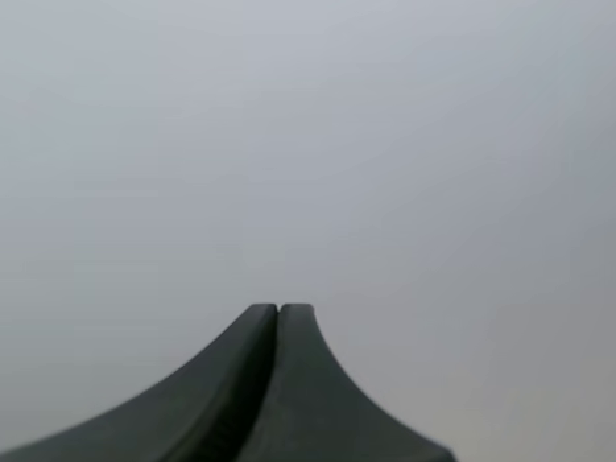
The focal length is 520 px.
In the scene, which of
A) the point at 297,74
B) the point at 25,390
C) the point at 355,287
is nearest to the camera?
the point at 297,74

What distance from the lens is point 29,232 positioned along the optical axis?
395 millimetres

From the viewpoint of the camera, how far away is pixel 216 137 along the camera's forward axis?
1.173 feet

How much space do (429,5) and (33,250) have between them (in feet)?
1.099

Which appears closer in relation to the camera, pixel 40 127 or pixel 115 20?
pixel 115 20

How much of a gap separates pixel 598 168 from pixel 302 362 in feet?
1.003

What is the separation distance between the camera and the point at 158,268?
1.268ft

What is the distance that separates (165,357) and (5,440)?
6.33 inches

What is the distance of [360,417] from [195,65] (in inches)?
12.47

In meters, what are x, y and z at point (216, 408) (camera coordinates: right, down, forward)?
(-0.013, 0.025, 0.075)

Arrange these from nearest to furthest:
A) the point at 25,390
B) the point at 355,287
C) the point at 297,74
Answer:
the point at 297,74 → the point at 355,287 → the point at 25,390

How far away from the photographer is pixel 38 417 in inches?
16.97

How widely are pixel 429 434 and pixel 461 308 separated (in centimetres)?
10.0

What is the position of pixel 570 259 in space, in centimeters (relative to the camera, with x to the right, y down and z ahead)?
(17.7, 1.9, 33.8)

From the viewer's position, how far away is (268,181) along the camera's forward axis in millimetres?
360

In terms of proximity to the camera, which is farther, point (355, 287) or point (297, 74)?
point (355, 287)

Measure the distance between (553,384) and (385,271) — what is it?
142 mm

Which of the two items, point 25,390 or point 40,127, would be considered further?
point 25,390

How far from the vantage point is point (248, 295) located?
0.382 m

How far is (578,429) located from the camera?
0.359m

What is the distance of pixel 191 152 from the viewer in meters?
0.362

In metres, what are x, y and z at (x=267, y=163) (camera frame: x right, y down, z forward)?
(-0.028, -0.047, 0.357)

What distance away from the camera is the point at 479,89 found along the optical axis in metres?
0.325
